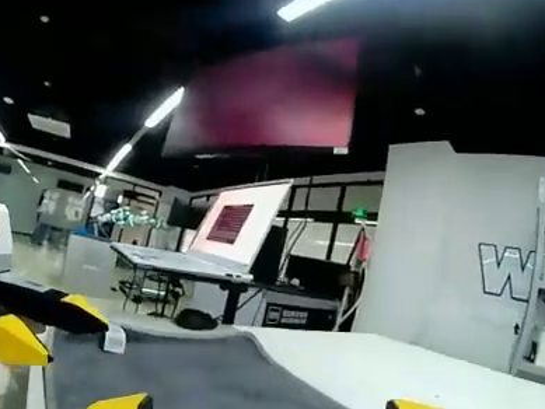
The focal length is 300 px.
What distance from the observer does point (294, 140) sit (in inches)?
25.79

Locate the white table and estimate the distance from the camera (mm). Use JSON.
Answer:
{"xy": [454, 394], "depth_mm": 414}

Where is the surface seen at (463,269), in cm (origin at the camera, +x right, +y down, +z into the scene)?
(176.8, 50.6, 228.1)

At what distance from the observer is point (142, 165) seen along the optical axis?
17.806 feet

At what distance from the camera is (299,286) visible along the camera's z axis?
316.7cm

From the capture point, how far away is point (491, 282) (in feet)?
6.763

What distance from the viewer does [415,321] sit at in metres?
2.304

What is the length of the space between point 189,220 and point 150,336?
2818mm

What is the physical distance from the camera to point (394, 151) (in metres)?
3.081

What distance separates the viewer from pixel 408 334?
229.2cm

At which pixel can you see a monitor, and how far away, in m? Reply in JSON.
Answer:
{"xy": [237, 222], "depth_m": 0.755}

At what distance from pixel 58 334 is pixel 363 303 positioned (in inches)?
110.59

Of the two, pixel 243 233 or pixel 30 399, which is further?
pixel 243 233

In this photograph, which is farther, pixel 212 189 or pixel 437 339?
pixel 212 189

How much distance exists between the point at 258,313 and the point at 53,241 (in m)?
4.592

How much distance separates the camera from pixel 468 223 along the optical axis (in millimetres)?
2380

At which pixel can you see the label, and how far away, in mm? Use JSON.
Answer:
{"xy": [115, 338], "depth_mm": 304}

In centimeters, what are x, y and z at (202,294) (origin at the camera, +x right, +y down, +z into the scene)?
(-69.7, 88.4, 277.8)

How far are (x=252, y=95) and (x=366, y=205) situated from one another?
3.464 meters

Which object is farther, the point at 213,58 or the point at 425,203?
the point at 425,203
